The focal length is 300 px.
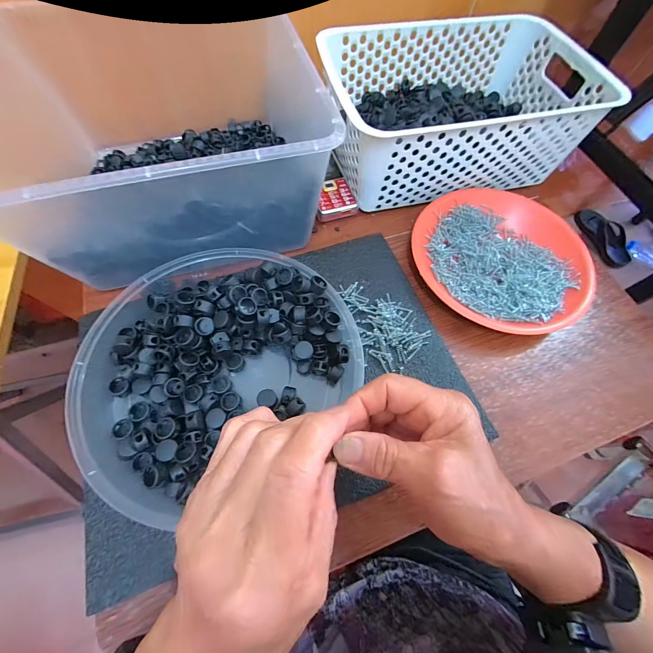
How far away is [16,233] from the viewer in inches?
9.17

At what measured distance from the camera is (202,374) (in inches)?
10.68

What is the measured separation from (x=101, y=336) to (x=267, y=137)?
0.338m

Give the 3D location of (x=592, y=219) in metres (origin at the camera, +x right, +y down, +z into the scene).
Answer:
(0.894, -0.359, 1.009)

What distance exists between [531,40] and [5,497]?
4.468ft

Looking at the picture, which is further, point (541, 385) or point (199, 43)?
point (199, 43)

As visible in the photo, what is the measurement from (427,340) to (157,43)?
0.497 m

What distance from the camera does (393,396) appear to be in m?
0.181

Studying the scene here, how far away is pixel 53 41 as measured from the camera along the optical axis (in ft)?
1.130

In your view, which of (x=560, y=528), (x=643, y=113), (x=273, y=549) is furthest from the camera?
(x=643, y=113)

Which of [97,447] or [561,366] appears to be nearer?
[97,447]

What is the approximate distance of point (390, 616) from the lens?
262 mm

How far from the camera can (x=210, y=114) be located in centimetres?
44.7

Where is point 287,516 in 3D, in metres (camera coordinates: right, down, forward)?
(-0.014, 0.068, 0.108)

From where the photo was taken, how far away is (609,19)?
1.457 feet

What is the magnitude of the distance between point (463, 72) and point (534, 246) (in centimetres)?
28.1

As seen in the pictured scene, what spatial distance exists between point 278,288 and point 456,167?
245 millimetres

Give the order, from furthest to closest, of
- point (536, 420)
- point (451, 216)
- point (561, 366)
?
point (451, 216), point (561, 366), point (536, 420)

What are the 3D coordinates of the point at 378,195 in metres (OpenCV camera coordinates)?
(0.062, -0.157, 0.359)

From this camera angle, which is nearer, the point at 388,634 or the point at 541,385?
the point at 388,634

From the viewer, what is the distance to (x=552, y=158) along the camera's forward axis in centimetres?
36.5

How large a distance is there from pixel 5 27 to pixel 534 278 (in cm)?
62.1

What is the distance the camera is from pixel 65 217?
0.769ft
